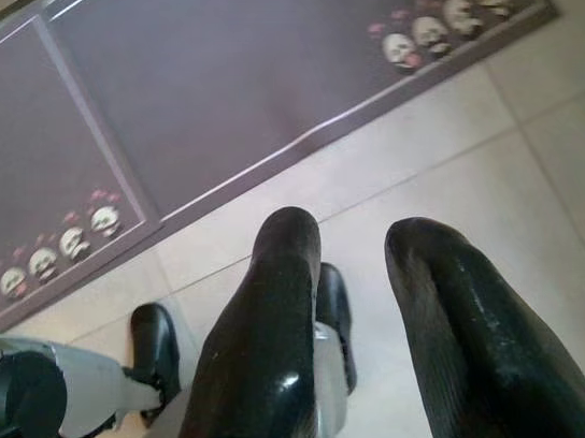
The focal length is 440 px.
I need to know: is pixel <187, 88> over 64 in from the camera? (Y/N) N
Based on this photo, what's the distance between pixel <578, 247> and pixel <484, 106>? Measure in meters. 0.230 m
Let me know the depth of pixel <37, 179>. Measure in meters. 0.720 m
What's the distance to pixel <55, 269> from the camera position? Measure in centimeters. 70.7 cm
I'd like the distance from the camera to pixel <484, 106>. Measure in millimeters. 607 mm
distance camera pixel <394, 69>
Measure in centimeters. 62.9 cm
